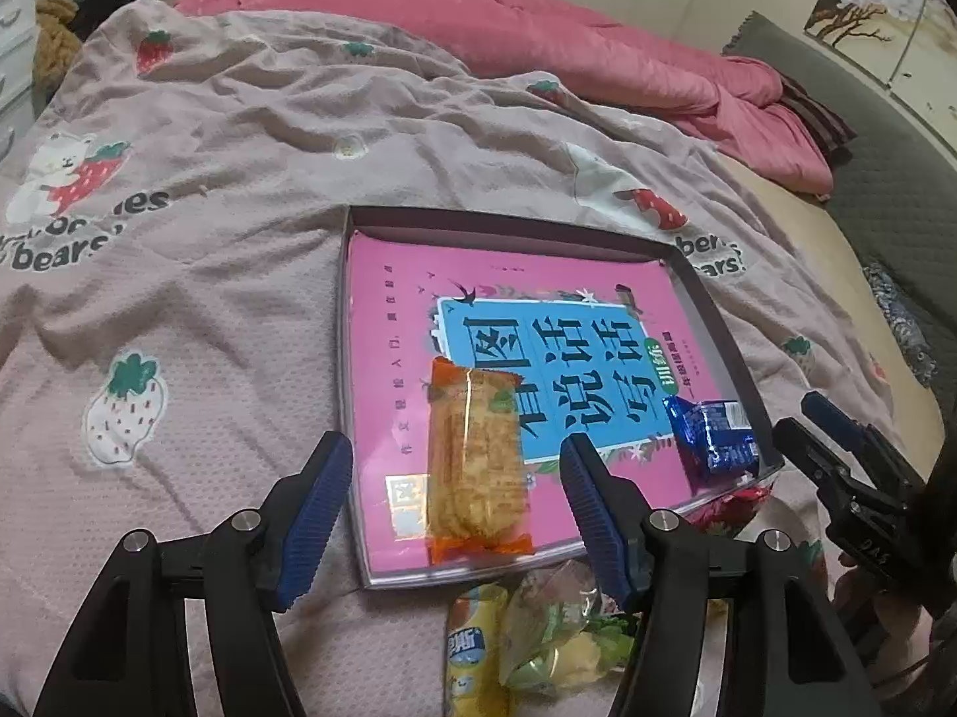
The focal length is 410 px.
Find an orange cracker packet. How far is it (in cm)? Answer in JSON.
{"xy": [476, 463], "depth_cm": 18.2}
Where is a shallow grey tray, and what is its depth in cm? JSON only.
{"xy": [713, 318], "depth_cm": 31.0}
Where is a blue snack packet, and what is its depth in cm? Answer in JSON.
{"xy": [713, 436], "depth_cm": 23.0}
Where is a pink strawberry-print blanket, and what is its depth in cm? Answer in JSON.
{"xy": [204, 278], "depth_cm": 20.9}
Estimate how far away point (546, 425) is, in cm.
23.2
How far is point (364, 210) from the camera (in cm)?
26.0
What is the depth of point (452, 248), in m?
0.294
